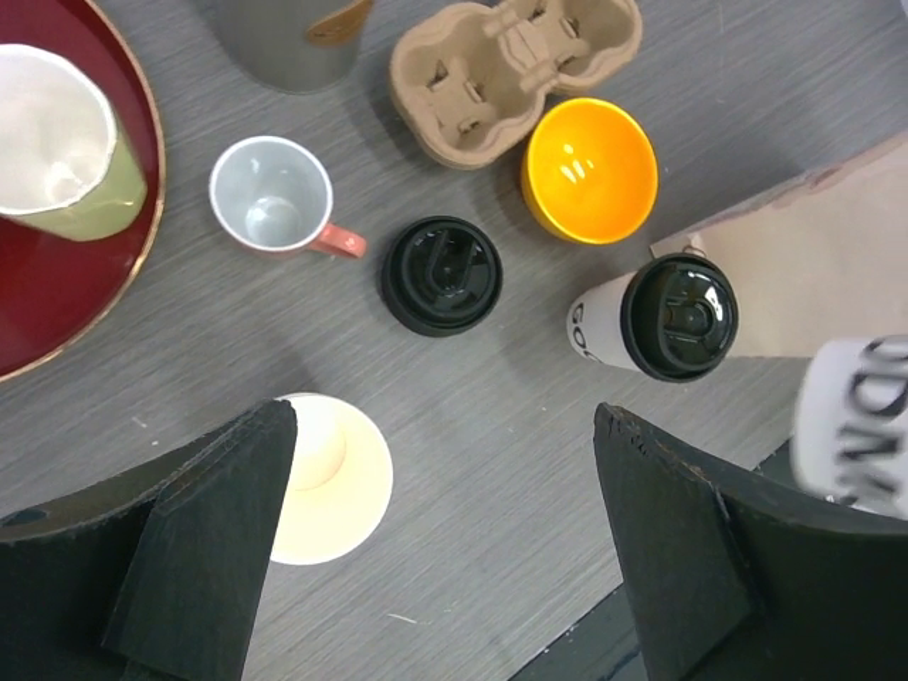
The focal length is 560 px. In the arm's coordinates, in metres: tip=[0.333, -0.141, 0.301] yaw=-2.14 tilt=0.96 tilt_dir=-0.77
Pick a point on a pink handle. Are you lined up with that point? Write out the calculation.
Pink handle: pixel (335, 240)
Spot straight below the gripper: (343, 388)
Gap right in the picture ≈ -0.013 m
Gap up in the picture ≈ 0.095 m
Picture right, in the arm's axes = (cos(yaw), sin(yaw)) = (cos(-2.14), sin(-2.14)) = (-0.539, -0.842)
Picture up, in the arm's axes = (-sin(yaw), cos(yaw)) = (0.842, -0.539)
Move = gap right · picture right + gap up · picture up = -0.013 · (-0.539, -0.842) + 0.095 · (0.842, -0.539) = (0.087, -0.040) m
Goal = tip + move = (0.333, -0.141) + (0.087, -0.040) = (0.420, -0.181) m
Distance to move = √(0.087² + (-0.040)²) = 0.096 m
Lined up (within 0.02 m)? 0.096 ≥ 0.02, so no
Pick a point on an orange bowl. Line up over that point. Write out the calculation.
Orange bowl: pixel (590, 170)
Spot straight below the gripper: (343, 388)
Gap right in the picture ≈ 0.195 m
Gap up in the picture ≈ 0.177 m
Picture right, in the arm's axes = (cos(yaw), sin(yaw)) = (cos(-2.14), sin(-2.14)) = (-0.539, -0.842)
Picture up, in the arm's axes = (-sin(yaw), cos(yaw)) = (0.842, -0.539)
Move = gap right · picture right + gap up · picture up = 0.195 · (-0.539, -0.842) + 0.177 · (0.842, -0.539) = (0.044, -0.260) m
Goal = tip + move = (0.333, -0.141) + (0.044, -0.260) = (0.377, -0.401) m
Distance to move = √(0.044² + (-0.260)²) = 0.264 m
Already lined up (within 0.02 m)? 0.264 ≥ 0.02, so no
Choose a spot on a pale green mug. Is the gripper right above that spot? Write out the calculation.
Pale green mug: pixel (71, 176)
Spot straight below the gripper: (343, 388)
Gap right in the picture ≈ -0.155 m
Gap up in the picture ≈ 0.117 m
Picture right, in the arm's axes = (cos(yaw), sin(yaw)) = (cos(-2.14), sin(-2.14)) = (-0.539, -0.842)
Picture up, in the arm's axes = (-sin(yaw), cos(yaw)) = (0.842, -0.539)
Move = gap right · picture right + gap up · picture up = -0.155 · (-0.539, -0.842) + 0.117 · (0.842, -0.539) = (0.182, 0.067) m
Goal = tip + move = (0.333, -0.141) + (0.182, 0.067) = (0.515, -0.074) m
Distance to move = √(0.182² + 0.067²) = 0.194 m
Lined up (within 0.02 m)? 0.194 ≥ 0.02, so no
